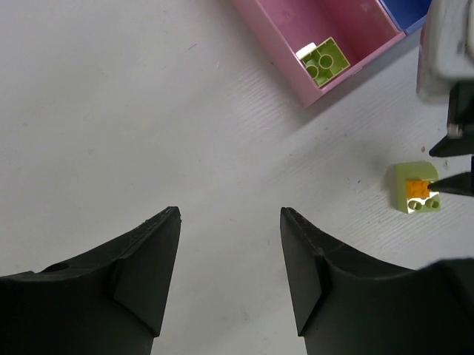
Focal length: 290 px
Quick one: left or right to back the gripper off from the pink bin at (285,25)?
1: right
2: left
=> 2: left
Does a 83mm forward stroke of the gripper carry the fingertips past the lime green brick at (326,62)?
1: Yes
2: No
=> 2: No
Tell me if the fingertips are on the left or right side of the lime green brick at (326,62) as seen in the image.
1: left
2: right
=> 1: left
